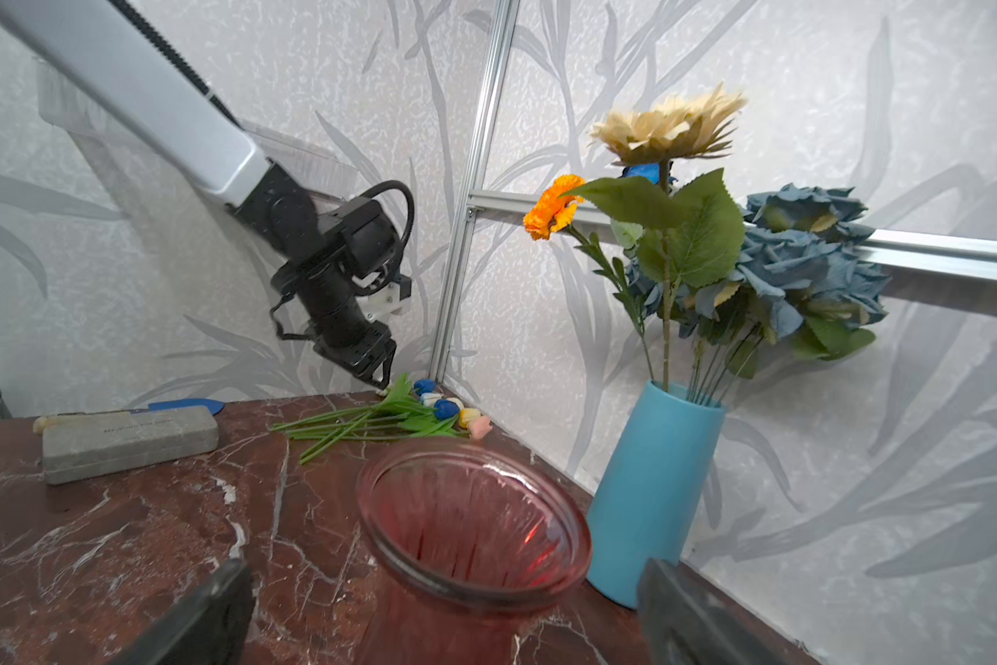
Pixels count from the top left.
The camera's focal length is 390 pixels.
1. Relative to the orange marigold, is a leftward gripper move in the camera view a move away from or toward it?
away from
2. If the gripper was sweeping leftward in the camera view to line up with the orange marigold and stopped now, which describes its error, stopped short or overshot?
overshot
